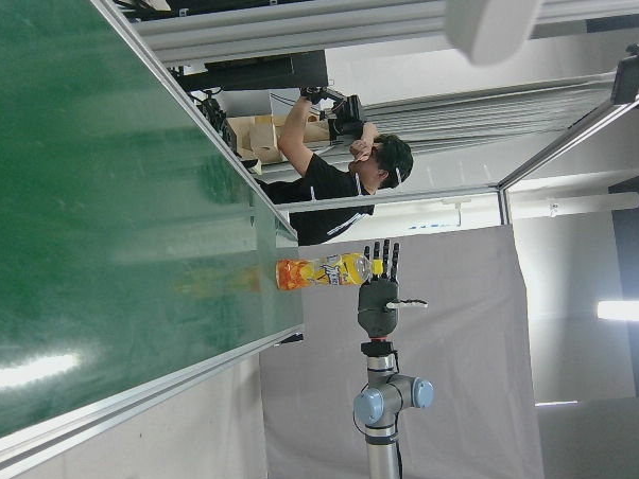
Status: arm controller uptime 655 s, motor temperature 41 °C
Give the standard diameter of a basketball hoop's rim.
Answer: 18 inches (about 46 cm)
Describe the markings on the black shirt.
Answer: The black shirt has white stripes on it.
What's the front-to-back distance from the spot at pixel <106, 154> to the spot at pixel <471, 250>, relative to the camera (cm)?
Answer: ~137.9 centimeters
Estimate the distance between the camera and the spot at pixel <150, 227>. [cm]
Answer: ~37.4 centimeters
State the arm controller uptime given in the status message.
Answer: 655 s
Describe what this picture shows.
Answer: In this sideways view, a robot arm with a black hand is at a bottle of orange drink on a shiny green table, while a person in black holds up a camera in the background.
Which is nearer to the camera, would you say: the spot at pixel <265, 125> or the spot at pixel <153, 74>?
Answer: the spot at pixel <153, 74>
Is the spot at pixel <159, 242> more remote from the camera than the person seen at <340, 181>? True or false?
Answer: false
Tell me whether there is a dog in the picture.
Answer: No, there isn't.
